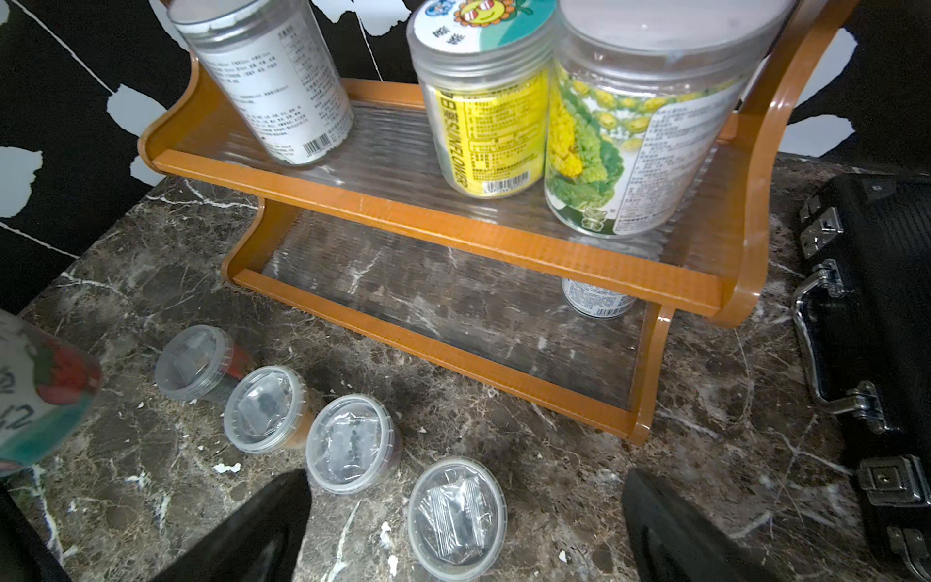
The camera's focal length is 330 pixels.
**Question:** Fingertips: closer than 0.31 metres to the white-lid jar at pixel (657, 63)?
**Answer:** Yep.

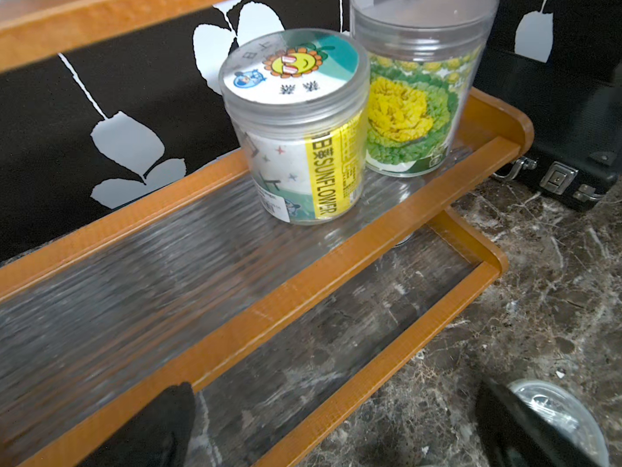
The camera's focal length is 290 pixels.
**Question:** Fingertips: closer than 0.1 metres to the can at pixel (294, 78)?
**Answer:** Nope.

